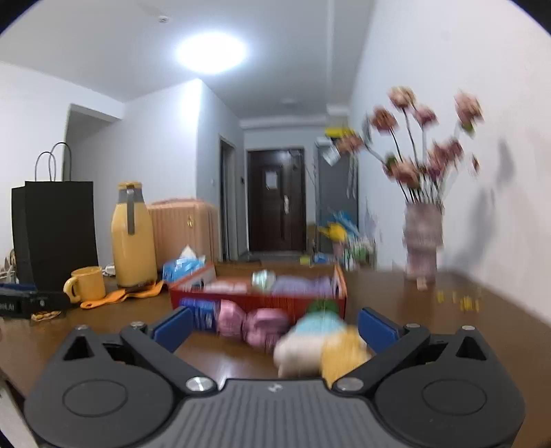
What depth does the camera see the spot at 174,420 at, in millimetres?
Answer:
I'd estimate 42mm.
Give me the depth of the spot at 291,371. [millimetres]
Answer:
Roughly 300mm from the viewpoint.
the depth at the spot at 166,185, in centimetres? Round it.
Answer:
I'd say 303cm.
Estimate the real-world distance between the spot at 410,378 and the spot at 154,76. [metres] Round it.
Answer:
Straight line: 3.68m.
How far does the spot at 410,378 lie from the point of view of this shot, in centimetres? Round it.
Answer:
Maybe 5cm.
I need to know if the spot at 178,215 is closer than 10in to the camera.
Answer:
no
